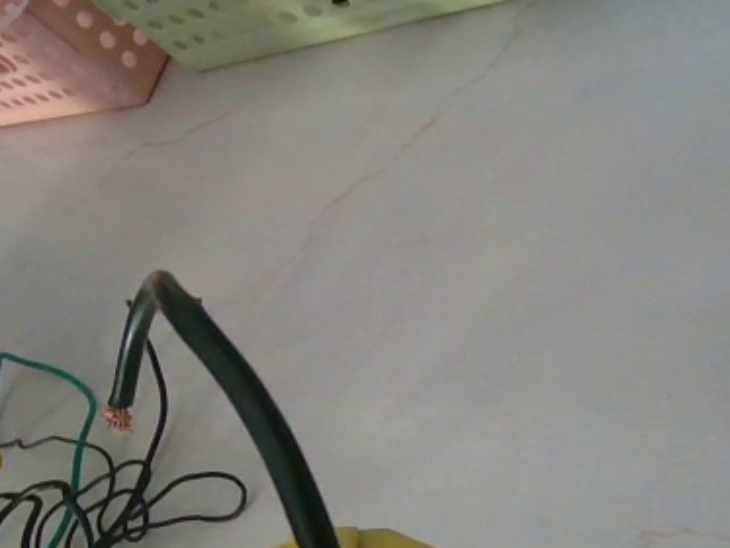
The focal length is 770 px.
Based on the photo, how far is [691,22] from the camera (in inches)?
9.55

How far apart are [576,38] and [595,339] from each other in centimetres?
11.4

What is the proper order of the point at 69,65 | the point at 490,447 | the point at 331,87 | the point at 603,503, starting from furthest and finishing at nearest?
the point at 69,65, the point at 331,87, the point at 490,447, the point at 603,503

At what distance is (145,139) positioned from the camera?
402mm

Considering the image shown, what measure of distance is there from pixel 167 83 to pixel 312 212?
16.4cm

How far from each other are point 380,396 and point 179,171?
7.14 inches

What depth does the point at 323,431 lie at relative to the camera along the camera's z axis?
25.0cm

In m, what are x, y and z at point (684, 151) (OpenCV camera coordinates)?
(0.092, -0.035, 0.224)

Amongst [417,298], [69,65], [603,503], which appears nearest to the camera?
[603,503]

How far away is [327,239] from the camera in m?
0.290

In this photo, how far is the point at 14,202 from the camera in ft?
1.505

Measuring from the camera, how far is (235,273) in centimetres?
31.2

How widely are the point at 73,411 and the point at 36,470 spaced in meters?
0.030

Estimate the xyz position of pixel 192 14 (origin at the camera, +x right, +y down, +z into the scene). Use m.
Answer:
(-0.077, -0.116, 0.345)

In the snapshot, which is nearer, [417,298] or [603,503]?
[603,503]

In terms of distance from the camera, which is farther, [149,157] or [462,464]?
[149,157]

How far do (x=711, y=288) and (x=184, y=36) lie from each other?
0.268 m

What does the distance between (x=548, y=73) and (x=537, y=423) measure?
0.408ft

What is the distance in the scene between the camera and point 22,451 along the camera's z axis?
1.116ft

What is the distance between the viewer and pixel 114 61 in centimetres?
39.7

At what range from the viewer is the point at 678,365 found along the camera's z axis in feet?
0.646

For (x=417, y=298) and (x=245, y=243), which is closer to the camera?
(x=417, y=298)

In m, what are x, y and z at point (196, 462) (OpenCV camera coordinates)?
(-0.061, 0.068, 0.276)
